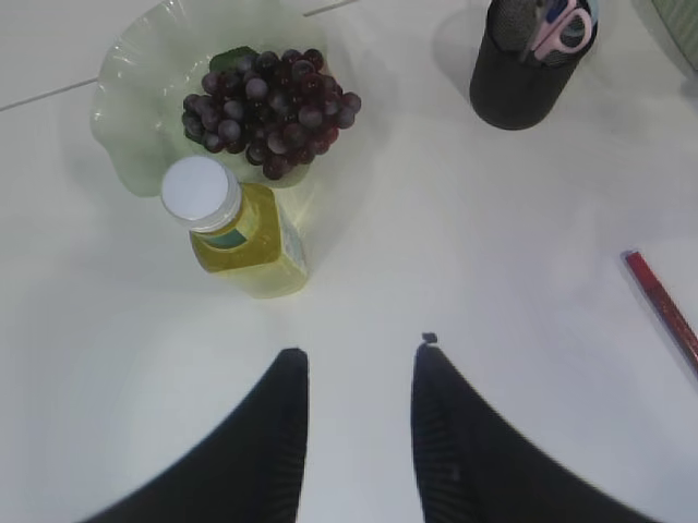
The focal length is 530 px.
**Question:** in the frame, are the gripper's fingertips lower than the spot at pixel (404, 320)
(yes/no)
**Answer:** Yes.

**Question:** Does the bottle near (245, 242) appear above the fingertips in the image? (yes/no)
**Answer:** Yes.

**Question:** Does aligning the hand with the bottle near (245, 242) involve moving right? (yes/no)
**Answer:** no

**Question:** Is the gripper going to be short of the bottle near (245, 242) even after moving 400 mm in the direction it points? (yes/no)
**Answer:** no

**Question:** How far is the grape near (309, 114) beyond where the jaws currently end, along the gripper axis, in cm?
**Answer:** Estimated 32.1 cm.

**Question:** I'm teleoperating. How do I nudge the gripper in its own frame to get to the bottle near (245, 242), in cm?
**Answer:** The TCP reaches the bottle near (245, 242) after a tool-frame translation of 7.1 cm to the left, 4.6 cm down and 22.2 cm forward.

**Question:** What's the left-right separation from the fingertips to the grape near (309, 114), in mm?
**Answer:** Roughly 36 mm to the left for the grape near (309, 114).

